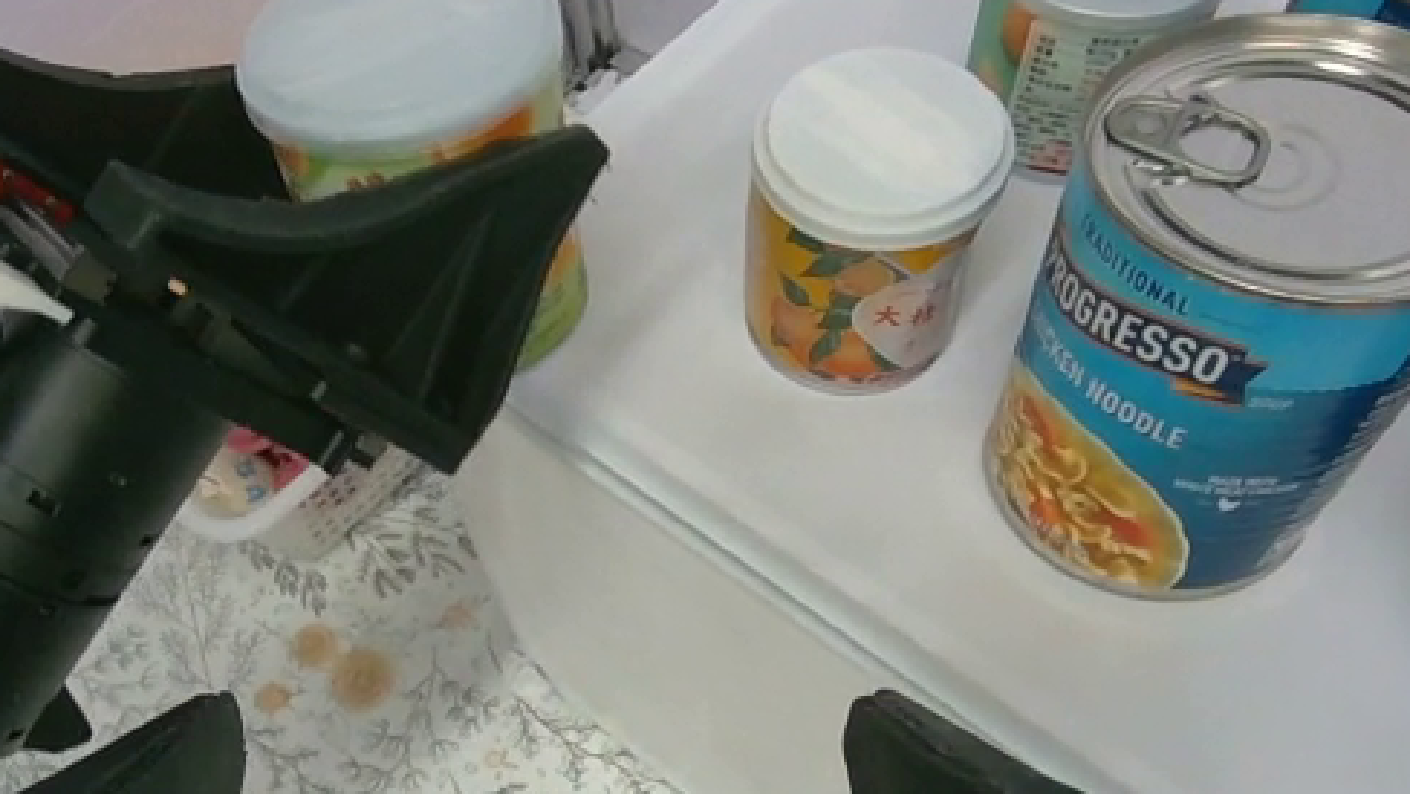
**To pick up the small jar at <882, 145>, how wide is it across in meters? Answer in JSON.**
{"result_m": 0.06}

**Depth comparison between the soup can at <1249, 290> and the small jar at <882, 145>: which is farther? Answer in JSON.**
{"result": "small jar"}

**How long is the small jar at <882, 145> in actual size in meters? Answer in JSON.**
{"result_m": 0.09}

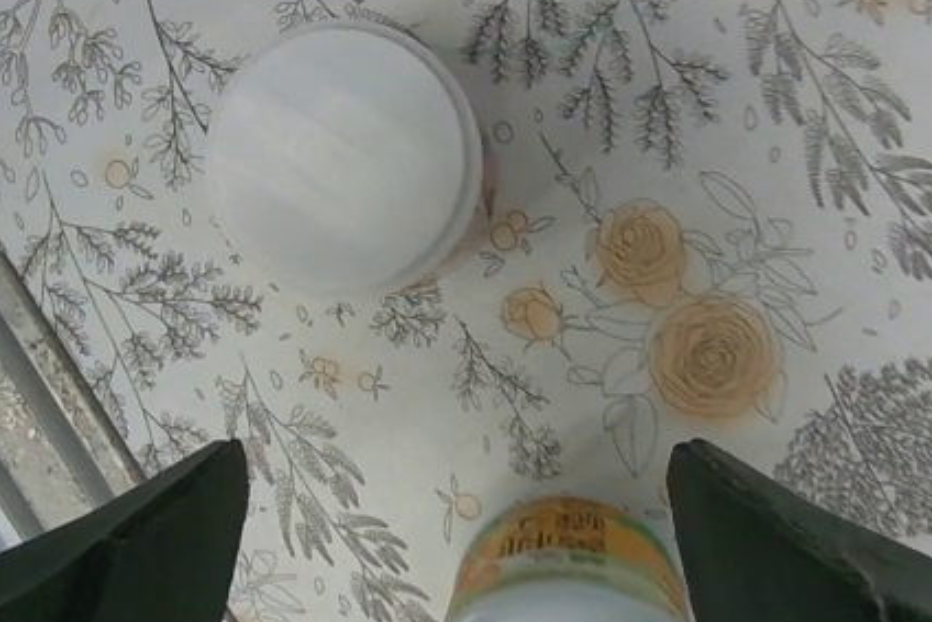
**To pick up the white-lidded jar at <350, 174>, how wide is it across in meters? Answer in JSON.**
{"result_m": 0.06}

